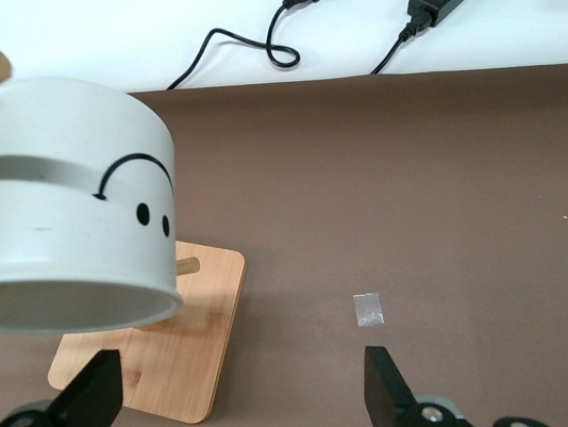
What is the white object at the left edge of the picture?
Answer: A mug with a simple face
Is it more than 80 centimetres from the camera to pixel (477,316)? (yes/no)
Answer: no
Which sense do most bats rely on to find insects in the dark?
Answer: They rely on hearing, listening for the echoes of their own calls.
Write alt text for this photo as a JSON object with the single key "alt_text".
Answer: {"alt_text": "A white mug with a simple face beside a wooden stand on a brown surface, with black gripper fingers at the bottom and black cables at the top."}
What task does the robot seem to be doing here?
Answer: Handling a mug at a wooden rack
